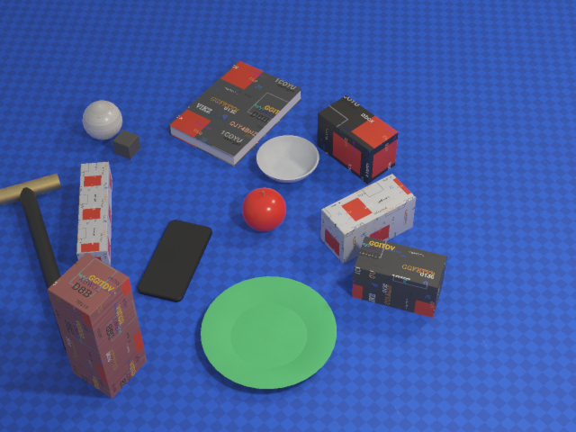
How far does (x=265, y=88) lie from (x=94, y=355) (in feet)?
2.123

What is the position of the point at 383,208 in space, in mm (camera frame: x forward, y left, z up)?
(1524, -145, 12)

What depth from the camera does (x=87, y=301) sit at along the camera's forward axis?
126.1 centimetres

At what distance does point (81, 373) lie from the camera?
1.403 metres

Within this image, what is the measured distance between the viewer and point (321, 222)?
1.547m

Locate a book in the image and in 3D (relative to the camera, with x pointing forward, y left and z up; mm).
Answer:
(235, 112), at (1738, 91, 178)

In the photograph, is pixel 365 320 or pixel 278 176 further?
pixel 278 176

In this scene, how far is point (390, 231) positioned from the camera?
1561mm

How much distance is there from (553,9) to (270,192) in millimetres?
762

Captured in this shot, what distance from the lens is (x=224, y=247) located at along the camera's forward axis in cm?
156.9

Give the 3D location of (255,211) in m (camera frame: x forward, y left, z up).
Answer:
(1.547, 0.050, 0.006)

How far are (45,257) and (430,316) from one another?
585 mm

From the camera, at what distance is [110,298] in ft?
4.168

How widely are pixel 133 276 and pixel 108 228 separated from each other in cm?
9.0

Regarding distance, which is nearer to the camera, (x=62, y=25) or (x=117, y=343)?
(x=117, y=343)

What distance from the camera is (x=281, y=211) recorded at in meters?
1.557

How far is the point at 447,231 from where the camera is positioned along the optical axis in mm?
1585

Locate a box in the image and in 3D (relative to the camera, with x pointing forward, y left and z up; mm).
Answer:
(367, 217), at (1512, -120, -2)

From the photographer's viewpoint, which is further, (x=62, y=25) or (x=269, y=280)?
(x=62, y=25)
